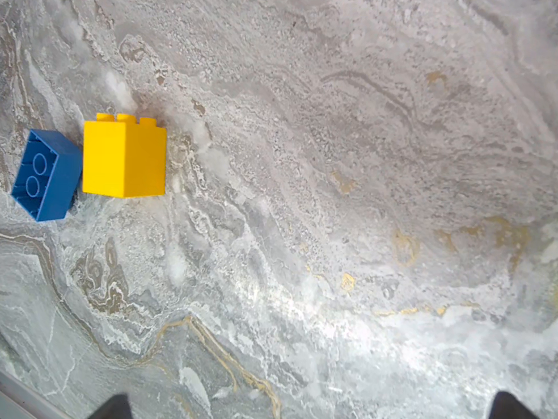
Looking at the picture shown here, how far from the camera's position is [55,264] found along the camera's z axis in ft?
0.974

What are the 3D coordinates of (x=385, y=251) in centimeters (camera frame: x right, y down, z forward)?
(5.3, 1.9, 18.4)

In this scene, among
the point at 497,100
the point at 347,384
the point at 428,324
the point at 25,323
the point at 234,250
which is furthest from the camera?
the point at 25,323

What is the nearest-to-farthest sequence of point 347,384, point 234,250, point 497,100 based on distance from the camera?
point 497,100
point 347,384
point 234,250

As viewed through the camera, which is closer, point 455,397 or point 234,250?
point 455,397

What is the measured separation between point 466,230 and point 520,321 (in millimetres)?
42

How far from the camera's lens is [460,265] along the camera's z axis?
169 millimetres

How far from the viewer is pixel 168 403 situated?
0.256m

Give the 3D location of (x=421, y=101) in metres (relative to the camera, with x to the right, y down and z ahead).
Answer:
(0.067, -0.047, 0.171)

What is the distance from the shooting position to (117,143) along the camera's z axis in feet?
0.705

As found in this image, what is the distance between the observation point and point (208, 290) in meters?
0.235

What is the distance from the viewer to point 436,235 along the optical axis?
0.173m

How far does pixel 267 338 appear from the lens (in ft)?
0.717

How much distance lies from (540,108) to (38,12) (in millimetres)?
325

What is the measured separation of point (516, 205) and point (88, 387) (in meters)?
0.298

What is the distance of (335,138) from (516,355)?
0.405 feet

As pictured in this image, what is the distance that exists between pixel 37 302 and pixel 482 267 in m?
0.313

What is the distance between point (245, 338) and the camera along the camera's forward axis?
0.740ft

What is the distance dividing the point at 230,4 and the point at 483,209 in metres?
0.166

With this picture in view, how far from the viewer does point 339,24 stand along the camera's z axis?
0.608 feet

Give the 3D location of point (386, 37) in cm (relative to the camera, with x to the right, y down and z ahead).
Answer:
(5.2, -7.6, 17.6)

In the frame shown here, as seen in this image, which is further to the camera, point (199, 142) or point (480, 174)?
point (199, 142)
